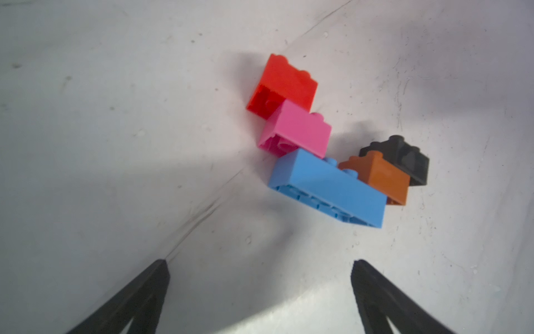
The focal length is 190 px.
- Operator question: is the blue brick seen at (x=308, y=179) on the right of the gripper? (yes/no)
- yes
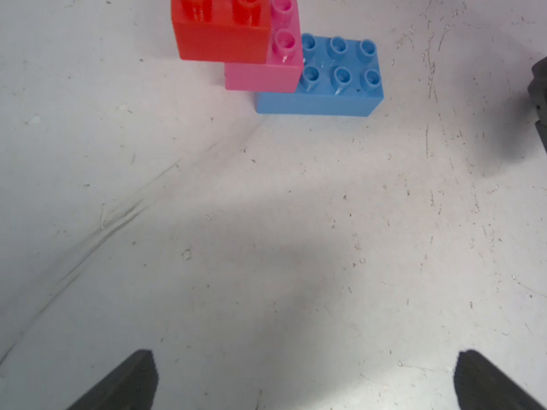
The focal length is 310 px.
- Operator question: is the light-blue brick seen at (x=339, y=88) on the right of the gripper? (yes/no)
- yes
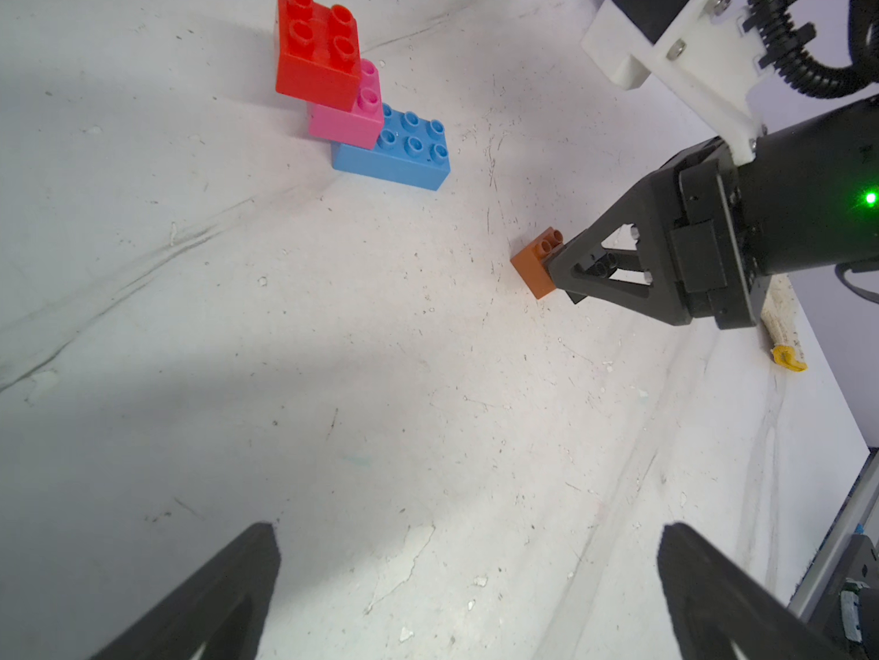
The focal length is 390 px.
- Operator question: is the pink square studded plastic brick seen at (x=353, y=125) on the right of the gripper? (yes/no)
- no
